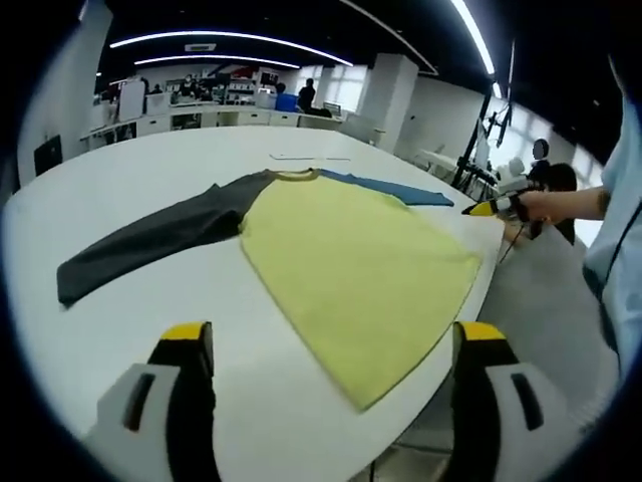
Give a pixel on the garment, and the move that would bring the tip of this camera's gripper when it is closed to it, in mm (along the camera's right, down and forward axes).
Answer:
(356,256), offset (37, -24, 152)

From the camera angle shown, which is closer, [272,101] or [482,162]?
[482,162]

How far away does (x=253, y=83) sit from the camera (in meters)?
4.755

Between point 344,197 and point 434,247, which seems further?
point 344,197

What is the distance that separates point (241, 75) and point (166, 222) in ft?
22.239

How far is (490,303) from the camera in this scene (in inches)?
9.87

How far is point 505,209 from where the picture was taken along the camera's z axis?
33.2cm

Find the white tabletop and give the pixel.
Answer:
[150, 291]

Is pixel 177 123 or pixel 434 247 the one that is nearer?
pixel 434 247

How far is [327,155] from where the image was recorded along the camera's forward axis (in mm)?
689

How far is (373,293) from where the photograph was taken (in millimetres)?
230

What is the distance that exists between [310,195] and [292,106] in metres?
2.535

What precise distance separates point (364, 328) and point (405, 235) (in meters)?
0.213

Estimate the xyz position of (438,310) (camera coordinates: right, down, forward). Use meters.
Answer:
(0.133, 0.091, 0.224)

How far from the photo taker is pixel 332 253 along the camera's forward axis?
10.70 inches

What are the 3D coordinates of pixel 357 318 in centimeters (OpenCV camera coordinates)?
(2.7, 8.1, 19.7)

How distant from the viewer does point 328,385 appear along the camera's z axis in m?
0.136

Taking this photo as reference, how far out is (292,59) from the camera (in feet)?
15.475

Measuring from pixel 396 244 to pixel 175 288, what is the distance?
0.308m
